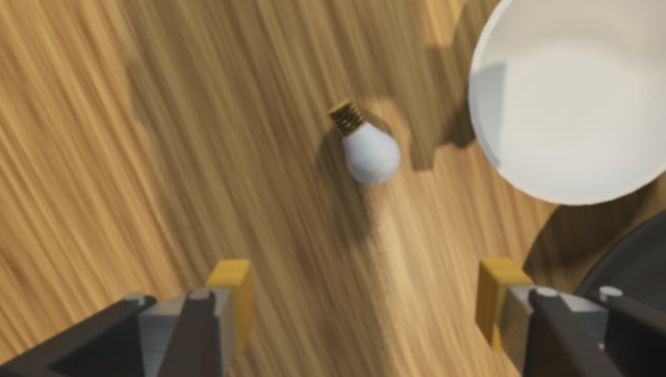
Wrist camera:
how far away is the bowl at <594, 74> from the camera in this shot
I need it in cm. 18.9 centimetres
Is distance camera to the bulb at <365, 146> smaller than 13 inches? yes
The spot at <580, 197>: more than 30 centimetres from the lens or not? no
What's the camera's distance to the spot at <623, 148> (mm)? 191 millimetres
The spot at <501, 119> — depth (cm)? 19.0 centimetres
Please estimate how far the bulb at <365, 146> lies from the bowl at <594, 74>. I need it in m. 0.101 metres
